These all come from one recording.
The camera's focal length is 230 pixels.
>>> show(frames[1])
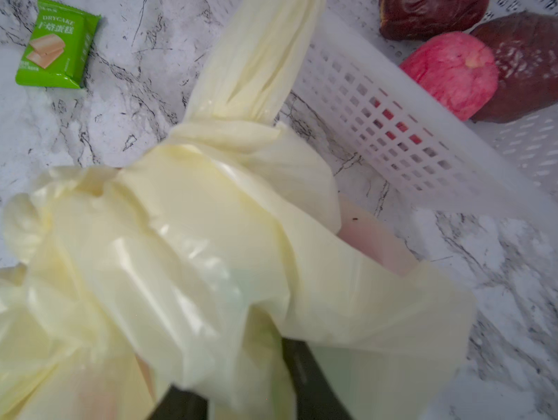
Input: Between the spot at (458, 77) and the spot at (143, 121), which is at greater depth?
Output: the spot at (143, 121)
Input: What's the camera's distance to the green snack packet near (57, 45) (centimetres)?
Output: approximately 18.2 cm
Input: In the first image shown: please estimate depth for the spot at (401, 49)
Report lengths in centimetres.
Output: approximately 24.2 cm
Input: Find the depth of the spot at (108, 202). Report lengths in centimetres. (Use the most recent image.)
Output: approximately 5.5 cm
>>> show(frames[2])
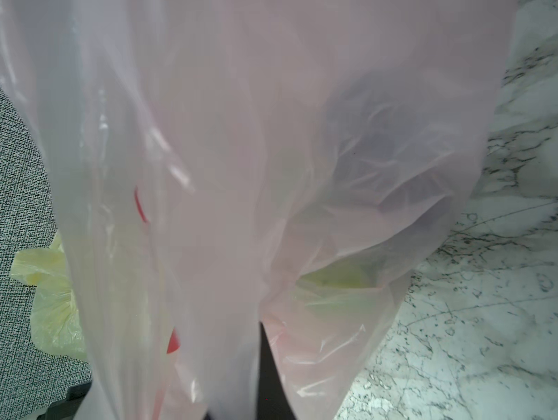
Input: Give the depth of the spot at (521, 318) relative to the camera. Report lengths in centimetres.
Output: approximately 17.9 cm
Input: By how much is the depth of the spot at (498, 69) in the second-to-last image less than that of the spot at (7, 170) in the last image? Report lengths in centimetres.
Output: 21.4 cm
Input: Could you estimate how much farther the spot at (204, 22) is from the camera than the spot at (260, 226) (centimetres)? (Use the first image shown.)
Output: approximately 17.3 cm
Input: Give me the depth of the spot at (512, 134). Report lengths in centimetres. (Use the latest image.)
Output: approximately 19.6 cm
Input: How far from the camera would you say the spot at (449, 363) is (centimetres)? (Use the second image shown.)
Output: approximately 19.5 cm
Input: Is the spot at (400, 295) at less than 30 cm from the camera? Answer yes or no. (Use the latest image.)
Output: yes
